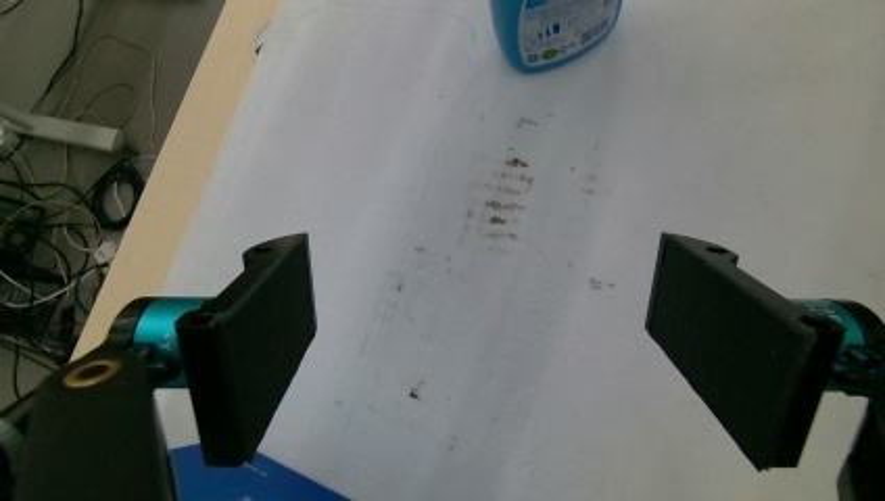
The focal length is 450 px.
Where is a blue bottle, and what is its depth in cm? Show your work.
Pixel: (547, 30)
Opposite edges: (497, 36), (604, 36)
Apparent size = 604 - 497 = 107 px
Real size ~ 7.9 cm
Distance = focal length * real size / apparent size = 450 * 7.9 / 107 = 33.2 cm
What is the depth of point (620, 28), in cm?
33.6
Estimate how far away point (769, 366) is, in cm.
7.0
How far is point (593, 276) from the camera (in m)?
0.302
